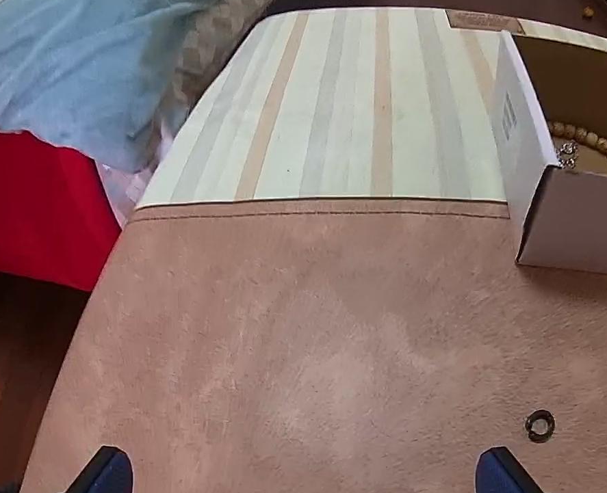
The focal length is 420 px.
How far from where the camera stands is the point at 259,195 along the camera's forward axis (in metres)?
0.255

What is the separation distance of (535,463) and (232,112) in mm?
303

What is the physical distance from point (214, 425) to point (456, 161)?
0.663 ft

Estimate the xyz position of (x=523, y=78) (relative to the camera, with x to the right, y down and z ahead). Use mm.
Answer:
(104, -86, 173)

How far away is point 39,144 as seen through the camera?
364 mm

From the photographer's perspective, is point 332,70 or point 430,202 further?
point 332,70

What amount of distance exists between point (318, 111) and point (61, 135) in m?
0.222

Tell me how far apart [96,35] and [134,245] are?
0.207 metres

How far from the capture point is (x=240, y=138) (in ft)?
0.962

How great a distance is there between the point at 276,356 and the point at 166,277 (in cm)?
8.5

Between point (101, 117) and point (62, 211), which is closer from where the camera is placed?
point (101, 117)

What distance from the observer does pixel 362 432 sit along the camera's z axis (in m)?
0.163

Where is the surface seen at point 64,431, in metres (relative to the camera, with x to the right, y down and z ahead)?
(-0.133, 0.096, 0.187)

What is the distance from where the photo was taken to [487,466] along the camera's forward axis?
96 mm

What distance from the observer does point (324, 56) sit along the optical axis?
0.343 meters

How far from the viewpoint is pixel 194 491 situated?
0.159 m

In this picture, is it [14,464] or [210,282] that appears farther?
[14,464]

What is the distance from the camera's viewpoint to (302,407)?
0.174m

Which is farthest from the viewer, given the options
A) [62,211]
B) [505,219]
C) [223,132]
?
[62,211]

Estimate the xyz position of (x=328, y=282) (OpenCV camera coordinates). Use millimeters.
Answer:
(13, 18, 210)

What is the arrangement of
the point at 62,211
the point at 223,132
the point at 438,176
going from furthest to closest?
the point at 62,211 → the point at 223,132 → the point at 438,176

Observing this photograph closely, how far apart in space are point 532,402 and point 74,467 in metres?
0.228

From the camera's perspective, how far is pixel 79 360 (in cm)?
21.2
